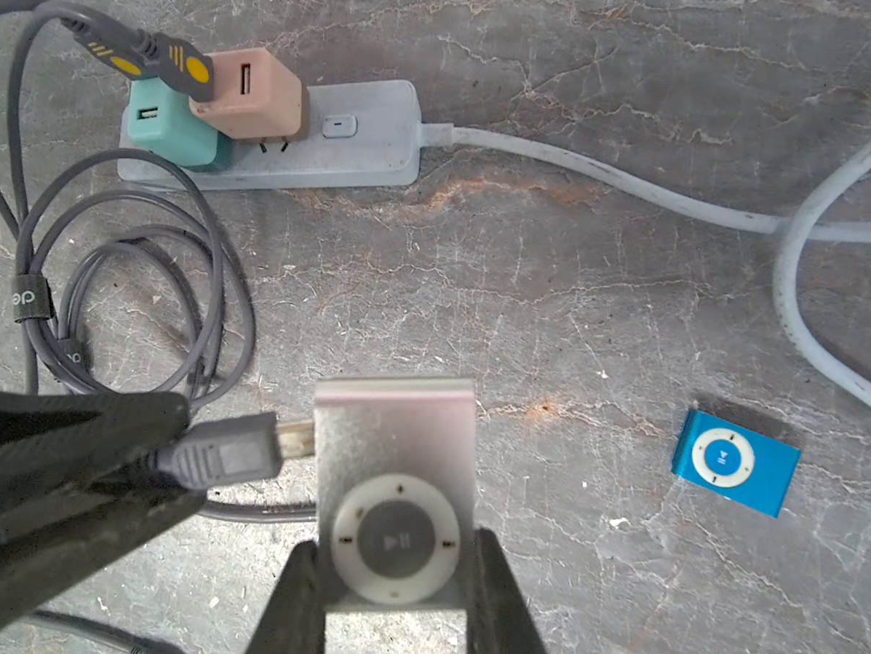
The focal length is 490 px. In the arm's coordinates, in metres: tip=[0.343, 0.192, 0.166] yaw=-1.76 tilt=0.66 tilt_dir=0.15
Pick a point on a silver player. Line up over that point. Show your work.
Silver player: at (394, 439)
Going straight down, the gripper lands at: (385, 582)
Gap right in the image ≈ 0.004 m
Gap up in the image ≈ 0.027 m
Image right, in the arm's axes = (cos(yaw), sin(yaw)) = (cos(-1.76), sin(-1.76)) = (-0.188, -0.982)
Image up, in the arm's axes = (-sin(yaw), cos(yaw)) = (0.982, -0.188)
Move = gap right × image right + gap up × image up = 0.004 × (-0.188, -0.982) + 0.027 × (0.982, -0.188) = (0.026, -0.009) m
Goal = tip + move = (0.343, 0.192) + (0.026, -0.009) = (0.369, 0.183) m
Length of the move = √(0.026² + (-0.009)²) = 0.028 m
Lined up already (within 0.02 m)? 0.028 ≥ 0.02, so no
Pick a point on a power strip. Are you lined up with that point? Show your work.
Power strip: at (367, 140)
Going straight down, the gripper lands at: (385, 582)
Gap right in the image ≈ -0.042 m
Gap up in the image ≈ 0.148 m
Image right, in the arm's axes = (cos(yaw), sin(yaw)) = (cos(-1.76), sin(-1.76)) = (-0.188, -0.982)
Image up, in the arm's axes = (-sin(yaw), cos(yaw)) = (0.982, -0.188)
Move = gap right × image right + gap up × image up = -0.042 × (-0.188, -0.982) + 0.148 × (0.982, -0.188) = (0.153, 0.013) m
Goal = tip + move = (0.343, 0.192) + (0.153, 0.013) = (0.496, 0.205) m
Length of the move = √(0.153² + 0.013²) = 0.154 m
Lined up (within 0.02 m)? 0.154 ≥ 0.02, so no
